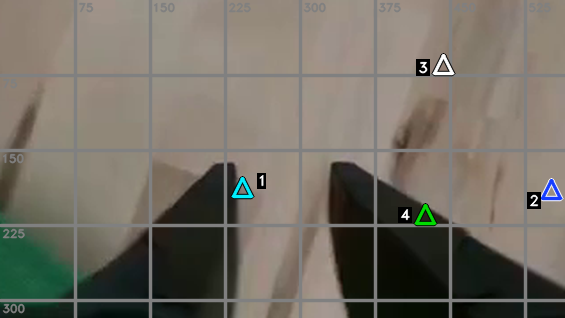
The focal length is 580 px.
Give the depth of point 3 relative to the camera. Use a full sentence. The camera sees point 3 at a depth of 23.7cm.
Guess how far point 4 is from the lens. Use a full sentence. From the viewpoint of this photo, point 4 is 8.7cm away.
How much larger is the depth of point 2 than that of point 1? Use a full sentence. Measured from the camera, point 2 sits behind point 1 by 4.1cm.
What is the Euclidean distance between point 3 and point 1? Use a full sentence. In the real scene, point 3 and point 1 are separated by 9.5cm, point to point.
